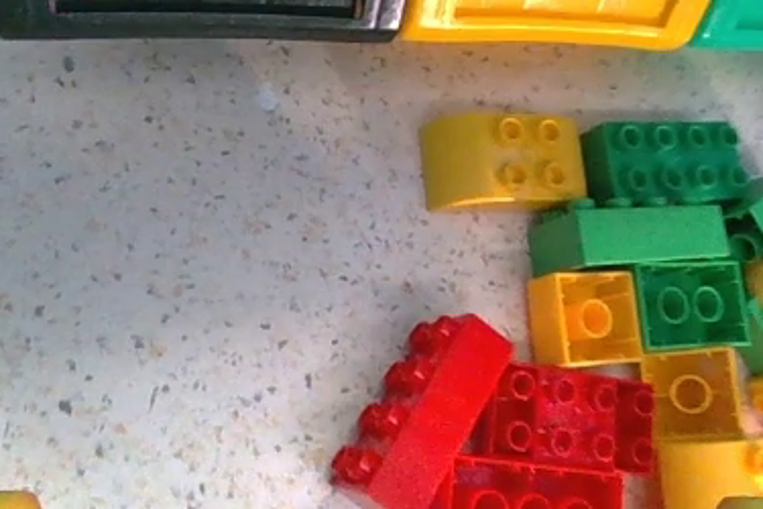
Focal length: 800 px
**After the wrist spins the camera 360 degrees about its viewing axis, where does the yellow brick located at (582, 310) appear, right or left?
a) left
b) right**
b

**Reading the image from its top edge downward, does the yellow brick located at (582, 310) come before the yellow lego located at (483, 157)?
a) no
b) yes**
a

